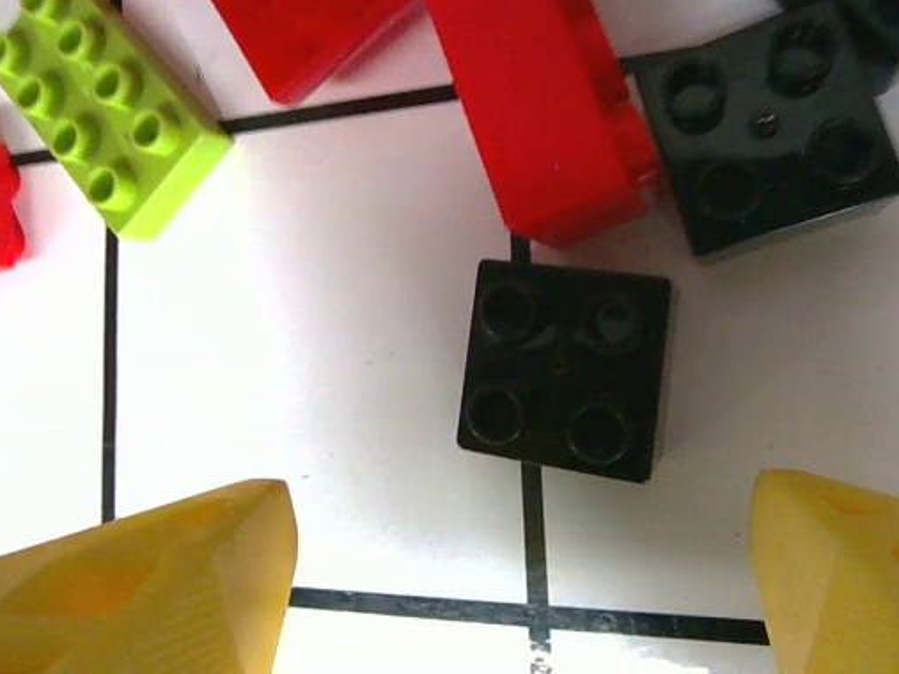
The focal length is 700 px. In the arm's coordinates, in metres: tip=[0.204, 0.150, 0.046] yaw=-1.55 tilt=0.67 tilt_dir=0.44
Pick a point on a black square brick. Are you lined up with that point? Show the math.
Black square brick: pixel (566, 369)
Spot straight below the gripper: (578, 472)
Offset right in the image ~ 0.003 m
Offset up in the image ~ 0.019 m
Image right, in the arm's axes = (cos(yaw), sin(yaw)) = (cos(-1.55), sin(-1.55)) = (0.021, -1.000)
Image up, in the arm's axes = (-sin(yaw), cos(yaw)) = (1.000, 0.021)
Move = offset right * image right + offset up * image up = 0.003 * (0.021, -1.000) + 0.019 * (1.000, 0.021) = (0.019, -0.003) m
Target = tip + move = (0.204, 0.150) + (0.019, -0.003) = (0.223, 0.147) m
Distance to move = sqrt(0.019**2 + (-0.003)**2) = 0.019 m
Lined up (within 0.02 m)? 0.019 < 0.02, so yes
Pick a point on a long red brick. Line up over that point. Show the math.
Long red brick: pixel (518, 54)
Spot straight below the gripper: (578, 472)
Offset right in the image ~ 0.001 m
Offset up in the image ~ 0.065 m
Image right, in the arm's axes = (cos(yaw), sin(yaw)) = (cos(-1.55), sin(-1.55)) = (0.021, -1.000)
Image up, in the arm's axes = (-sin(yaw), cos(yaw)) = (1.000, 0.021)
Move = offset right * image right + offset up * image up = 0.001 * (0.021, -1.000) + 0.065 * (1.000, 0.021) = (0.065, 0.000) m
Target = tip + move = (0.204, 0.150) + (0.065, 0.000) = (0.269, 0.150) m
Distance to move = sqrt(0.065**2 + 0.000**2) = 0.065 m
Already lined up (within 0.02 m)? 0.065 >= 0.02, so no
